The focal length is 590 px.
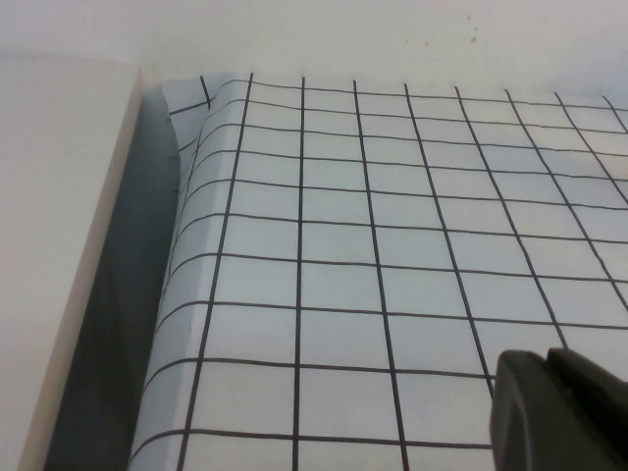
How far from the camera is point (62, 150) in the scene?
1.525 ft

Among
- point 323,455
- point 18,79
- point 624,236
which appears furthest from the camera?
point 18,79

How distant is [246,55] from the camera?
588 millimetres

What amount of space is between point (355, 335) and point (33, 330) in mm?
177

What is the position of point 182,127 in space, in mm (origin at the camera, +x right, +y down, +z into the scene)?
(-129, -118, 599)

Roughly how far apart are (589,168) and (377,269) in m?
0.241

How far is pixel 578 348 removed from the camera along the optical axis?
340 millimetres

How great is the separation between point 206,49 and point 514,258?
1.189 ft

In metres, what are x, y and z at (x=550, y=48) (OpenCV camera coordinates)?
(0.237, -0.193, 0.589)

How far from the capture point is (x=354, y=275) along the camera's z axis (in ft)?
1.226

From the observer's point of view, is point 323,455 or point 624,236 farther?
point 624,236

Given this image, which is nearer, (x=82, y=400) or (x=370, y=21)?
(x=370, y=21)

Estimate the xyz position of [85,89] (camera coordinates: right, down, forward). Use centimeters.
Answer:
(-20.5, -14.0, 54.5)

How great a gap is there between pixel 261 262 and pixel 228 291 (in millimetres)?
34

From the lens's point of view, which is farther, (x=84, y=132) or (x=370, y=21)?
(x=370, y=21)

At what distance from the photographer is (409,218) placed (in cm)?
42.6

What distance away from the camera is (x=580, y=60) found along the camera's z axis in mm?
598

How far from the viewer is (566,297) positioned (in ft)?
1.221

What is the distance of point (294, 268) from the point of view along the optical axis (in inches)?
14.71

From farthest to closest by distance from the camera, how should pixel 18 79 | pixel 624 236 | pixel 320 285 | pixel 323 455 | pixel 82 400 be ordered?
pixel 82 400, pixel 18 79, pixel 624 236, pixel 320 285, pixel 323 455

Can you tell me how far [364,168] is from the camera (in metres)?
0.476

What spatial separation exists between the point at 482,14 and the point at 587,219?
239mm

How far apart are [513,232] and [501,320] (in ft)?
0.310
